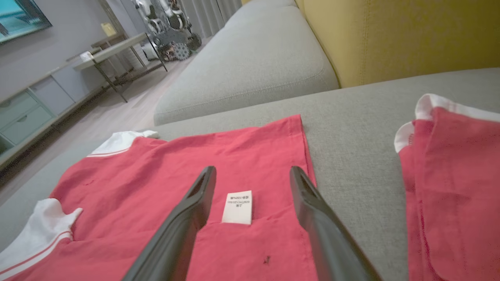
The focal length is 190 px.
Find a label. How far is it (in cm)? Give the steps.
Pixel: (237, 206)
Endpoints: (236, 223), (238, 192)
Apparent size = sqrt((238 - 236)^2 + (223 - 192)^2) = 31 px
Physical size ≈ 2.9 cm
Depth = focal length * physical size / apparent size = 190 * 2.9 / 31 = 17.8 cm
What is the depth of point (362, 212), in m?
0.156
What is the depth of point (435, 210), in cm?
11.1
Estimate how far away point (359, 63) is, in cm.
39.9
